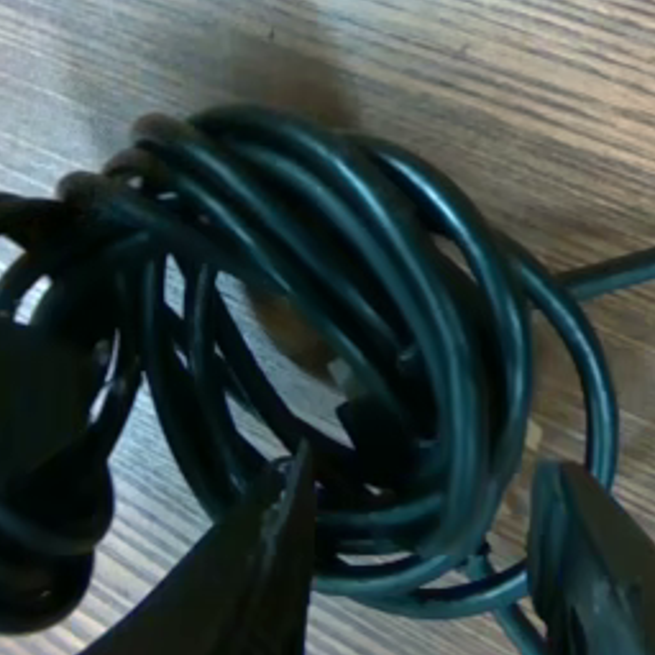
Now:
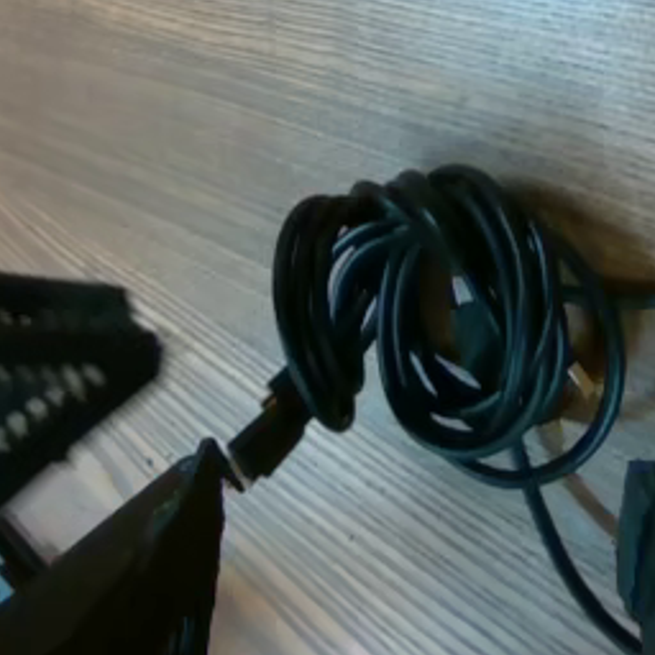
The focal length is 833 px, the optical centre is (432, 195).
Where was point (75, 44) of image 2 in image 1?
out of view
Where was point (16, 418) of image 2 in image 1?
moved
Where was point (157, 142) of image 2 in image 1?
out of view
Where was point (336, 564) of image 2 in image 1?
out of view
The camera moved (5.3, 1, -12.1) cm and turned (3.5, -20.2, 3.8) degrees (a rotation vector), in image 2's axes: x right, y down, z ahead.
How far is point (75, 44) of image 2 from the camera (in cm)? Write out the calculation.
In image 1: out of view, so can't triangulate
Estimated depth ~ 43.8 cm
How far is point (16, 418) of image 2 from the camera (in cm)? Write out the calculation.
In image 1: it moved, so can't triangulate
Estimated depth ~ 18.9 cm
